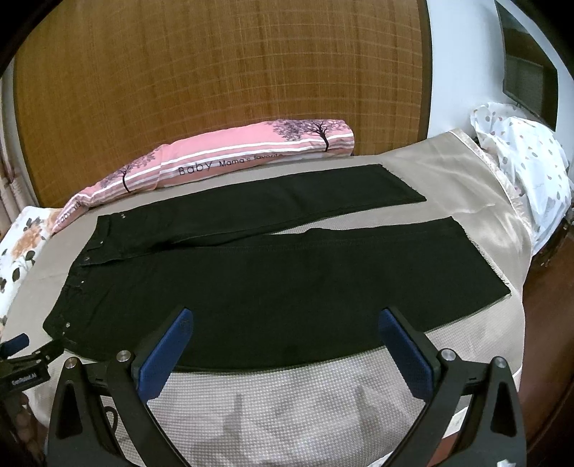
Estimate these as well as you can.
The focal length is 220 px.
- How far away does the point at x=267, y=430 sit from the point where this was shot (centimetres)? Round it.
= 16
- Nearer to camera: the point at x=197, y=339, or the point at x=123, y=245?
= point at x=197, y=339
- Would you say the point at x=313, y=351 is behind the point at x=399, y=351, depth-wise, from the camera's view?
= Yes.
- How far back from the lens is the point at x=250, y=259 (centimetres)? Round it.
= 31
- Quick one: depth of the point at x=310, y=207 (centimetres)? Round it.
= 40
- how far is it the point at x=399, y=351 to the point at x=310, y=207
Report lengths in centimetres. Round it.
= 34
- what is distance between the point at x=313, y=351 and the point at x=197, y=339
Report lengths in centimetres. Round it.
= 13
